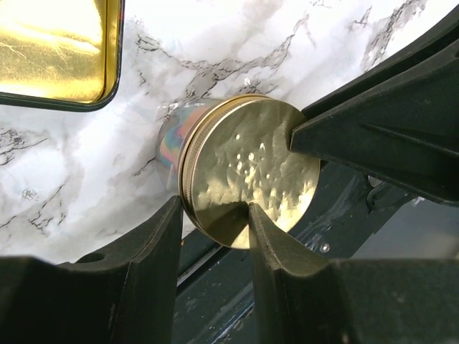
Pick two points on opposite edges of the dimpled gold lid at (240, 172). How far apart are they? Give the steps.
Actual span ≈ 6.7 cm
Edges: (181, 193), (297, 153)
Apparent span = √((297 − 181)² + (193 − 153)²) = 123 px
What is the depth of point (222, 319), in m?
0.244
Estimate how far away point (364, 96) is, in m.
0.125
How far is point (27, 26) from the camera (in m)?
0.138
